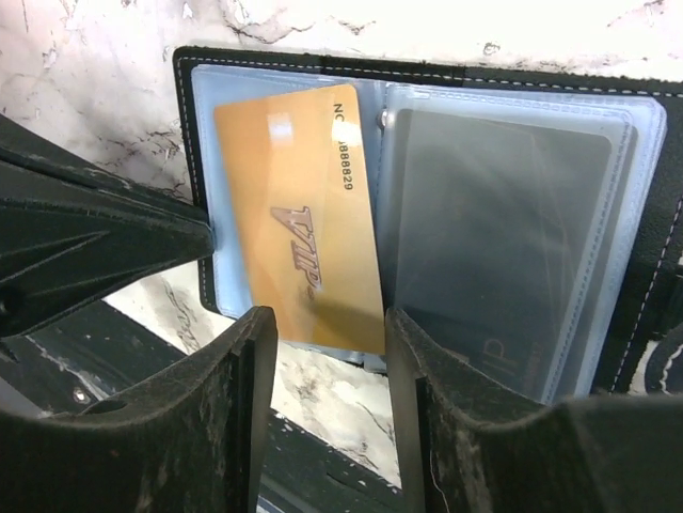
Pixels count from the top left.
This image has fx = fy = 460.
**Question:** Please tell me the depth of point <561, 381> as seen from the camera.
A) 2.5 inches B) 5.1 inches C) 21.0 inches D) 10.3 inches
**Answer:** B) 5.1 inches

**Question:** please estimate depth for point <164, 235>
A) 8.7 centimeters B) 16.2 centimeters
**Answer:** B) 16.2 centimeters

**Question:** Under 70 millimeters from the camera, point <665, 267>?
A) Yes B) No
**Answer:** B) No

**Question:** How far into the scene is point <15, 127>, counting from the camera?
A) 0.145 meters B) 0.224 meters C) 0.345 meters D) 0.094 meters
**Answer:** A) 0.145 meters

